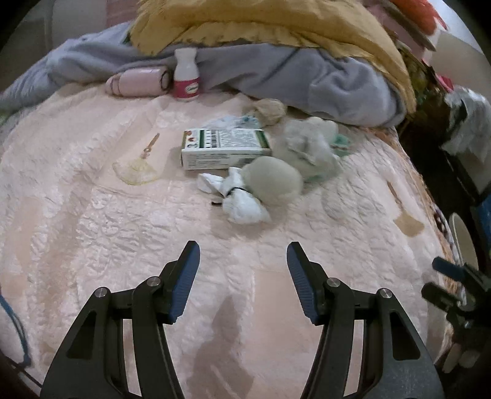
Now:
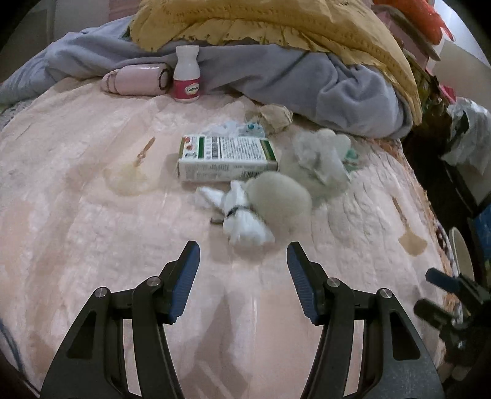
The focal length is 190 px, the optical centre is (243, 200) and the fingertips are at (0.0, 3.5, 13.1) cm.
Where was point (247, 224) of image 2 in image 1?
[244, 203]
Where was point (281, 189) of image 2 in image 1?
[275, 172]
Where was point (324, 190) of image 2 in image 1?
[314, 170]
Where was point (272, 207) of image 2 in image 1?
[267, 189]
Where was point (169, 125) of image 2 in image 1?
[172, 122]
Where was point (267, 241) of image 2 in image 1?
[263, 218]
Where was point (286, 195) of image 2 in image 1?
[280, 177]
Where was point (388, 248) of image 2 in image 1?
[383, 228]
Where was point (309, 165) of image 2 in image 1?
[298, 149]
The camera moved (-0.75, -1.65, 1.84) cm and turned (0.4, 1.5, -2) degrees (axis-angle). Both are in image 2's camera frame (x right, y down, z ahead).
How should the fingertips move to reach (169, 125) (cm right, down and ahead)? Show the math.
In image 1: (172, 122)
Lens distortion: too large to triangulate
Depth by eye ≈ 24.8 cm
Right of the camera ≈ -10.8 cm
Down from the camera ≈ -11.0 cm
Offset = (right, down, depth) - fingertips = (-10.8, -11.0, 24.8) - (0.0, 3.5, 13.1) = (-10.8, -14.5, 11.7) cm
Between the fingers? no
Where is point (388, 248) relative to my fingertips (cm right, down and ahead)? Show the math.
In image 1: (383, 228)
Lens distortion: too large to triangulate
Depth by eye ≈ 18.2 cm
Right of the camera ≈ 18.5 cm
Down from the camera ≈ 6.1 cm
Offset = (right, down, depth) - fingertips = (18.5, 6.1, 18.2) - (0.0, 3.5, 13.1) = (18.5, 2.6, 5.1) cm
Between the fingers? no
